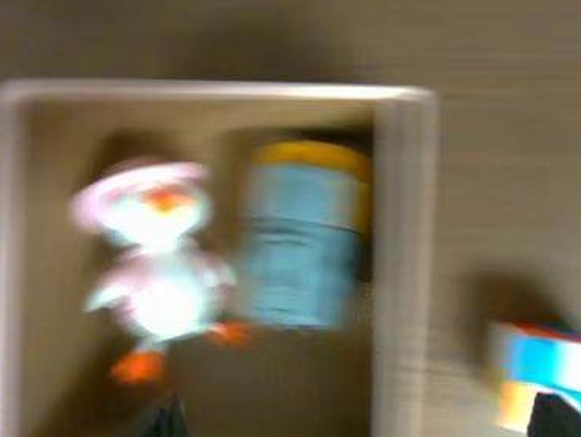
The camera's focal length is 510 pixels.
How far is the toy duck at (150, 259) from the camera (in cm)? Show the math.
Real span ~ 9.9 cm
Edge pixels: (124, 164), (172, 339)
Span in pixels = sqrt((172 - 124)**2 + (339 - 164)**2) = 181 px
Distance = focal length * real span / span in pixels = 510 * 9.9 / 181 = 27.9 cm
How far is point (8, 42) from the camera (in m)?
0.332
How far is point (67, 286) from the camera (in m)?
0.271
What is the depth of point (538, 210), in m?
0.304
